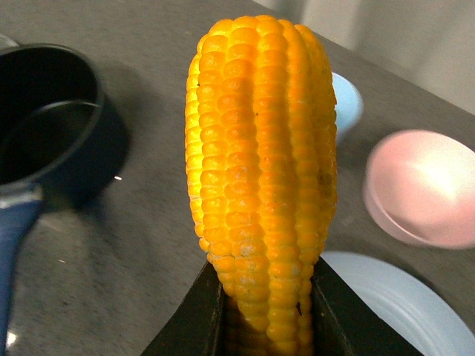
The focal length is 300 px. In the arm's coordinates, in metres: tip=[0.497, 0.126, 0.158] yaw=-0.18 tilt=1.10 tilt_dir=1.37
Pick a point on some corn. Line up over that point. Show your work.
Corn: pixel (260, 170)
Spot straight below the gripper: (260, 247)
Error right in the image: about -0.004 m
Error up in the image: about 0.006 m
Image right, in the arm's axes = (cos(yaw), sin(yaw)) = (cos(-0.18), sin(-0.18)) = (0.984, -0.179)
Image up, in the arm's axes = (-sin(yaw), cos(yaw)) = (0.179, 0.984)
Move = error right * image right + error up * image up = -0.004 * (0.984, -0.179) + 0.006 * (0.179, 0.984) = (-0.003, 0.007) m
New position = tip + move = (0.497, 0.126) + (-0.003, 0.007) = (0.494, 0.133) m
Length of the move = sqrt((-0.003)^2 + 0.007^2) = 0.008 m
Lined up before the move (within 0.02 m)? 0.008 < 0.02, so yes
